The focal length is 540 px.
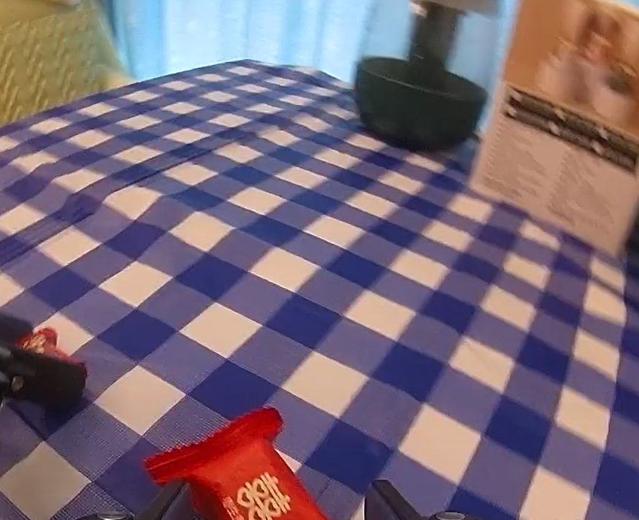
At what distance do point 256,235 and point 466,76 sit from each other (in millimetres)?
277

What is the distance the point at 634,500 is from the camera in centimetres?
19.6

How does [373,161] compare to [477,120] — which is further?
[477,120]

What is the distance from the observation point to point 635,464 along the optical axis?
0.213 meters

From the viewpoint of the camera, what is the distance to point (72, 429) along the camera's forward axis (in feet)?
0.627

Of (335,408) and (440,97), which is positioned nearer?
(335,408)

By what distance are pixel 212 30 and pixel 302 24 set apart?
275 mm

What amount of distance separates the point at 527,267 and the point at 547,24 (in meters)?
0.181

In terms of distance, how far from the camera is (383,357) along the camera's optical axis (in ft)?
0.814

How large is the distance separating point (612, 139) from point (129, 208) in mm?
334

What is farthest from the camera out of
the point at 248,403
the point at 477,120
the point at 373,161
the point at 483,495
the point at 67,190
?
the point at 477,120

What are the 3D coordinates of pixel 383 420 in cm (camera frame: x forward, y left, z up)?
(21.8, -2.7, -6.5)

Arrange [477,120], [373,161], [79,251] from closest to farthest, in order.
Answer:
[79,251]
[373,161]
[477,120]

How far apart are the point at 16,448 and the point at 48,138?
1.011 feet

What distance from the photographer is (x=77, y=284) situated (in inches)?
10.38

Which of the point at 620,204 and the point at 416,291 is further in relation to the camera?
the point at 620,204

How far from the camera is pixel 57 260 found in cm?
27.9

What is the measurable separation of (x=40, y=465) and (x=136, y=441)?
0.039m

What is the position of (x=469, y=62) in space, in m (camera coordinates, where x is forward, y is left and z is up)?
(0.468, -0.136, 0.182)

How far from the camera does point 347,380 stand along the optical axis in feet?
0.768

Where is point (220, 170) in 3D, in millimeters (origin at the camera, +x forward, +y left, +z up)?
(387, 69, 65)

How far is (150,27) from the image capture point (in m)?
1.236

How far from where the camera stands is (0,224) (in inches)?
11.89
